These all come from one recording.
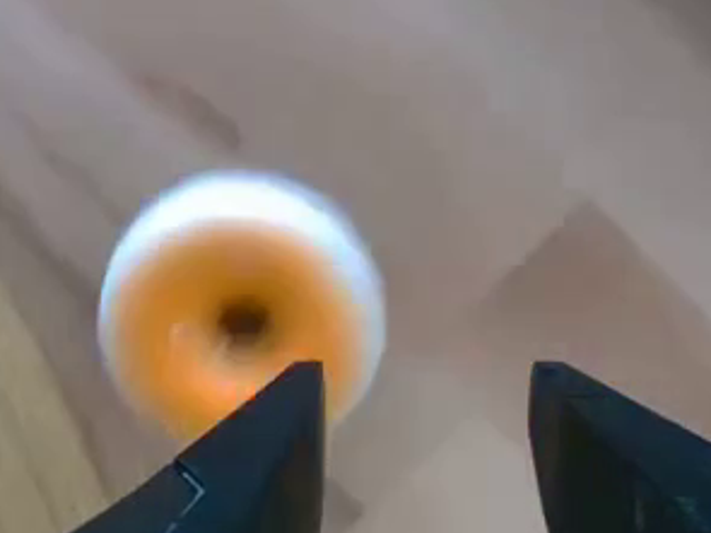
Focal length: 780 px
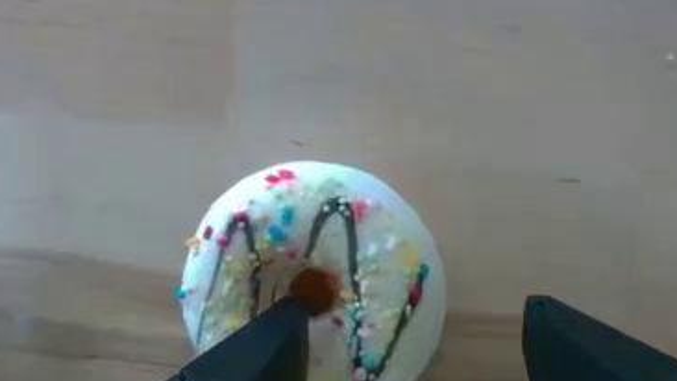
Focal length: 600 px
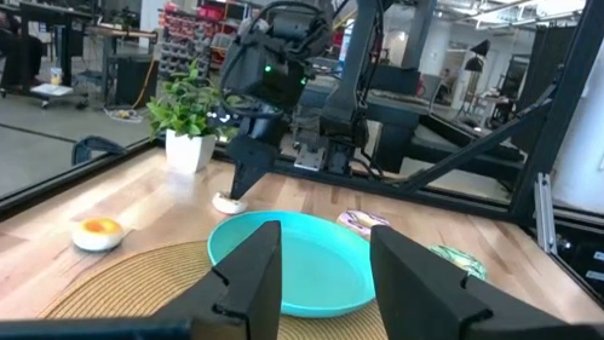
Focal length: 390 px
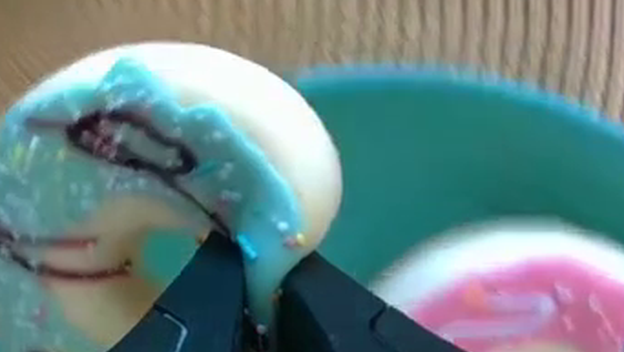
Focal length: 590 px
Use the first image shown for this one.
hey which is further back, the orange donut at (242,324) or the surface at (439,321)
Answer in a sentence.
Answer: For the orange donut at (242,324) versus the surface at (439,321), the deeper object is the surface at (439,321).
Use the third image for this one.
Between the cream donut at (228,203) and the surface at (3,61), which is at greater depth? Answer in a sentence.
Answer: Measured from the camera, the farther of the cream donut at (228,203) and the surface at (3,61) is the surface at (3,61).
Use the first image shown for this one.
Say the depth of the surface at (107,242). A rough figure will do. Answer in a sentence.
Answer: The z-distance from the camera to the surface at (107,242) is 0.15 m.
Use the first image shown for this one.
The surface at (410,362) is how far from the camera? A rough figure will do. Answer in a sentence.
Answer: Relative to the camera, the surface at (410,362) sits at a depth of 0.15 m.
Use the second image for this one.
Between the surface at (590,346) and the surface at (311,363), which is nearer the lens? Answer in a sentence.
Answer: The nearer to the camera, of the surface at (311,363) and the surface at (590,346), is the surface at (590,346).
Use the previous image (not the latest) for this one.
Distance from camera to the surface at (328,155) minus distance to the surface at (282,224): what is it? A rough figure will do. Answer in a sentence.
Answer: Depth-wise, the surface at (328,155) exceeds the surface at (282,224) by 0.26 m.
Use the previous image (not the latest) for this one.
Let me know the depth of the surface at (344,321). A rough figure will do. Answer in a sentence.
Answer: The photo places the surface at (344,321) at a depth of 0.41 m.
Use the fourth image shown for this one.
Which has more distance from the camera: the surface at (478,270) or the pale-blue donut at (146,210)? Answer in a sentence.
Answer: Given the pale-blue donut at (146,210) and the surface at (478,270), the farther one from the lens is the surface at (478,270).
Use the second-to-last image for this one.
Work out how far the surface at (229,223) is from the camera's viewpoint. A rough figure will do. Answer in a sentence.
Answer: The depth of the surface at (229,223) is 0.49 m.
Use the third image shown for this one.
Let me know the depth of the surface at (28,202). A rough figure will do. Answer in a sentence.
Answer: The surface at (28,202) has a depth from the camera of 0.48 m.
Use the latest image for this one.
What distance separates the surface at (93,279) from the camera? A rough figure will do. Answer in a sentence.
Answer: Along the camera's viewing axis, the surface at (93,279) is 0.11 m out.
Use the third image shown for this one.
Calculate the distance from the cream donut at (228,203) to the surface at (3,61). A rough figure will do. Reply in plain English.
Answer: Straight-line distance, the cream donut at (228,203) to the surface at (3,61): 4.21 m.
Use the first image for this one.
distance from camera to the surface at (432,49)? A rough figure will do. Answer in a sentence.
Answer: Relative to the camera, the surface at (432,49) sits at a depth of 0.14 m.
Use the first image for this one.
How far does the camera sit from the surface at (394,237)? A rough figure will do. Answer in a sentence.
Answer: The surface at (394,237) is at a depth of 0.15 m.
